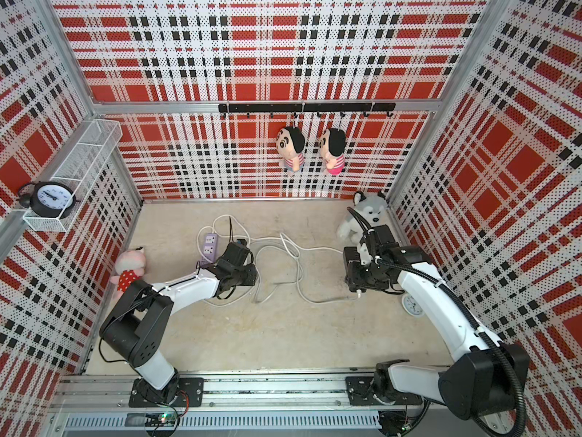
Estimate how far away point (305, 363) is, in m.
0.805
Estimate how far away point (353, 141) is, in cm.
105.8
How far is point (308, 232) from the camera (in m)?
1.130
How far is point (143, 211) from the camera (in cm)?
121.6
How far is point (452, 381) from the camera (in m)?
0.434
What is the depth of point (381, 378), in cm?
66.1
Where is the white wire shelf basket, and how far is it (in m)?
(101, 138), 0.912 m
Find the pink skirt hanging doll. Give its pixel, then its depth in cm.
(332, 143), 94.9 cm
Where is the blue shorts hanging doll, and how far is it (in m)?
(290, 141), 0.925 m
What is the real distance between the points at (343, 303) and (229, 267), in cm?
45.3
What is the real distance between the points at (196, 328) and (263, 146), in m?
0.721
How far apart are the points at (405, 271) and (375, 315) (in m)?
0.433
